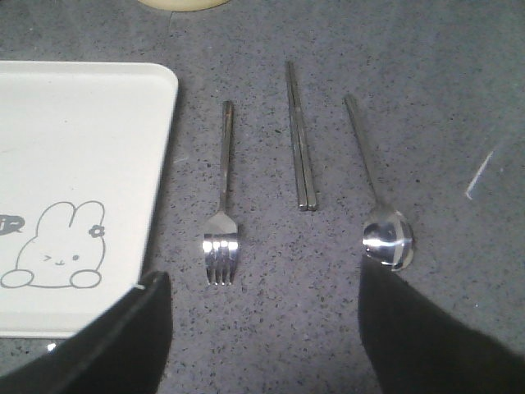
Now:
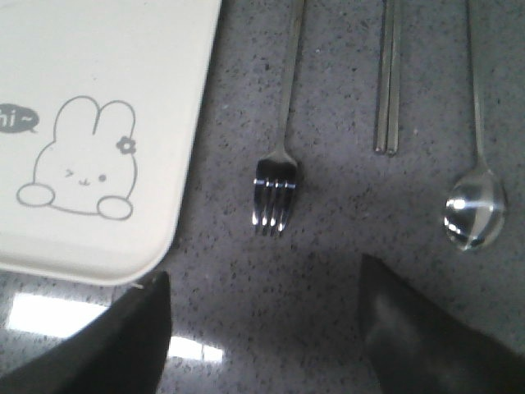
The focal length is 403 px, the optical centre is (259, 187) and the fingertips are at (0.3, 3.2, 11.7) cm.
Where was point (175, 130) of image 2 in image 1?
[137, 214]
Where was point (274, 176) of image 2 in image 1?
[220, 235]
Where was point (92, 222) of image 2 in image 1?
[65, 293]
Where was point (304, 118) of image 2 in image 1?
[241, 194]
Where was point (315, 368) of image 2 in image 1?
[276, 391]
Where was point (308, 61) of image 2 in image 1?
[240, 158]
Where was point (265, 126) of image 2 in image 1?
[211, 204]
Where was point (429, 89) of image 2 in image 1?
[333, 163]
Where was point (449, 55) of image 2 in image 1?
[343, 142]
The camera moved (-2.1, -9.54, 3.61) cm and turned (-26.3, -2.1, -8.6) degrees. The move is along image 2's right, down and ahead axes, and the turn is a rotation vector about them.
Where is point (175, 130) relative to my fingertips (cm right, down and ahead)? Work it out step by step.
In image 1: (137, 214)
Lens distortion: small
Corrected for the turn = (137, 214) rotated by (26.3, 2.1, 8.6) degrees = (155, 2)
Parallax in y = 2 − 130 = -128 px
Pixels from centre = 2 − 187 = -185 px
Depth = (focal length × move down − pixels from centre × move ahead) ÷ parallax = (403 × (-9.54) − (-185) × 3.61) ÷ (-128) = (-3844.62 − (-667.85)) ÷ (-128) = -3176.77 ÷ (-128) = 24.8 cm
Right of the camera = (x − centre x) × depth ÷ focal length = (175 − 259) × 24.8 ÷ 403 = -5.2 cm
Down from the camera = (y − centre y) × depth ÷ focal length = (130 − 187) × 24.8 ÷ 403 = -3.5 cm
From the fingertips = (right, down, depth) − fingertips = (-5.2, -3.5, 24.8) − (0.3, 3.2, 11.7) = (-5.5, -6.7, 13.1) cm
If I closed now, would that point be between the fingertips? no
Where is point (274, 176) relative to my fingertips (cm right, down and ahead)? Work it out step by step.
In image 1: (220, 235)
Lens distortion: small
Corrected for the turn = (220, 235) rotated by (26.3, 2.1, 8.6) degrees = (241, 39)
Parallax in y = 39 − 176 = -137 px
Pixels from centre = 39 − 187 = -148 px
Depth = (focal length × move down − pixels from centre × move ahead) ÷ parallax = (403 × (-9.54) − (-148) × 3.61) ÷ (-137) = (-3844.62 − (-534.28)) ÷ (-137) = -3310.34 ÷ (-137) = 24.2 cm
Right of the camera = (x − centre x) × depth ÷ focal length = (274 − 259) × 24.2 ÷ 403 = 0.9 cm
Down from the camera = (y − centre y) × depth ÷ focal length = (176 − 187) × 24.2 ÷ 403 = -0.7 cm
From the fingertips = (right, down, depth) − fingertips = (0.9, -0.7, 24.2) − (0.3, 3.2, 11.7) = (0.6, -3.9, 12.5) cm
If I closed now, would that point be between the fingertips? no
